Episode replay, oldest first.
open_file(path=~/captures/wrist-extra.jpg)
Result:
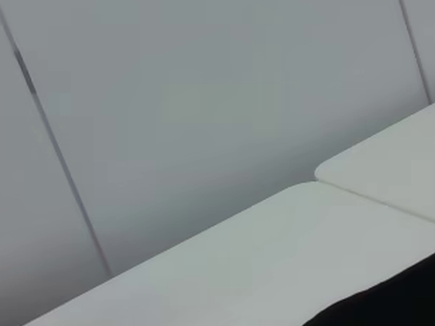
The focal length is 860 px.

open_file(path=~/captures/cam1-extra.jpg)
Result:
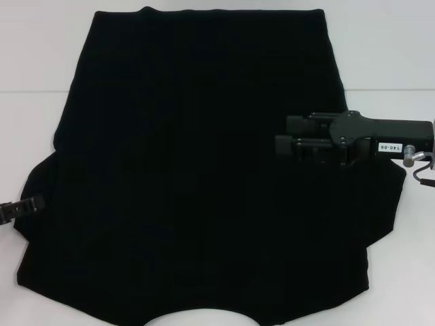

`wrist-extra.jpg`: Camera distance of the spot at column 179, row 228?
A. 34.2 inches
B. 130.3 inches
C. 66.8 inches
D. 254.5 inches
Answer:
A
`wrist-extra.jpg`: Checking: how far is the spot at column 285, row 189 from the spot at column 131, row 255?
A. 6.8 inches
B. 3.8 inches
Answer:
A
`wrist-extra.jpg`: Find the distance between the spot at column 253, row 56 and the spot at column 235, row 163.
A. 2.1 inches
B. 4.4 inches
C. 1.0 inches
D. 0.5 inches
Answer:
B
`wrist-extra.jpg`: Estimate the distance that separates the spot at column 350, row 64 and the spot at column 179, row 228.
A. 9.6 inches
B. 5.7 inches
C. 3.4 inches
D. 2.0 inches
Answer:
A
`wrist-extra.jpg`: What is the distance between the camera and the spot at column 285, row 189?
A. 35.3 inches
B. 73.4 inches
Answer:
A
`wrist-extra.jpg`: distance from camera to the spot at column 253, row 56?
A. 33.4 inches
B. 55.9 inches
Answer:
A
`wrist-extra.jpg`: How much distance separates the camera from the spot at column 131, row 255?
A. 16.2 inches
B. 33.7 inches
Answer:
B
